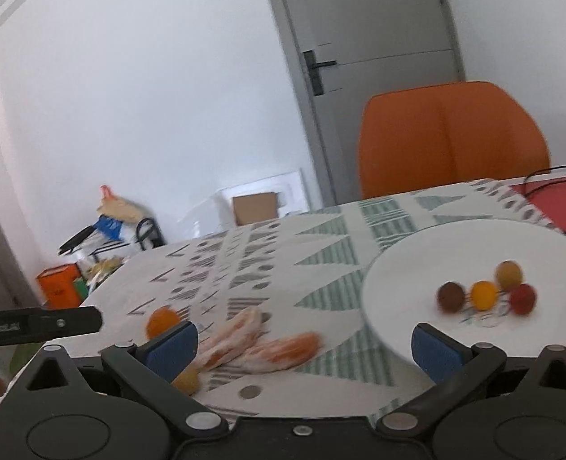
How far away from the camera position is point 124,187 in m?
1.93

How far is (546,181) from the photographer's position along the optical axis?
1.420 ft

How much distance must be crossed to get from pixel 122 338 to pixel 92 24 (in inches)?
81.02

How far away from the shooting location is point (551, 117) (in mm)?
814

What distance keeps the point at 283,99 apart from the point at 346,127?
358 millimetres

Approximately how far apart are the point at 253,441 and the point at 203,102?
1.83 metres

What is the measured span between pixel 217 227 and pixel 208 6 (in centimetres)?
119.8

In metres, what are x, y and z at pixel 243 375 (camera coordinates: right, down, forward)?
(-0.035, 0.122, 0.264)

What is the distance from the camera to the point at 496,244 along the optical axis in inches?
11.05

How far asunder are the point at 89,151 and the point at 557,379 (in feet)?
7.49

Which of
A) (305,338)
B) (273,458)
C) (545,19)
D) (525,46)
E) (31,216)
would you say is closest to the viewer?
(273,458)

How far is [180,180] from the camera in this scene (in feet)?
6.13

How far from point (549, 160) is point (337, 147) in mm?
1179

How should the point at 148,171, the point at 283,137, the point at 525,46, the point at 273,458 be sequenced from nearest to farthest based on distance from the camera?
the point at 273,458 → the point at 525,46 → the point at 283,137 → the point at 148,171

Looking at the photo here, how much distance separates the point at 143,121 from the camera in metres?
1.75

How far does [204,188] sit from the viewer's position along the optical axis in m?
1.87

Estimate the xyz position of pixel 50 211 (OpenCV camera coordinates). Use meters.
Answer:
(-1.740, -0.153, 2.059)

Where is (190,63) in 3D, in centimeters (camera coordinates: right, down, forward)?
(-50.4, -89.3, 159.4)

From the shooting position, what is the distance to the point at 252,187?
5.968 feet

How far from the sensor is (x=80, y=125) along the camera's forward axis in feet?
5.86

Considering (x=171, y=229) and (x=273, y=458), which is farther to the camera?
(x=171, y=229)

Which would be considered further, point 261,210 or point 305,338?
point 261,210

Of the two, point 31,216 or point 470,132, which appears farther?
point 31,216
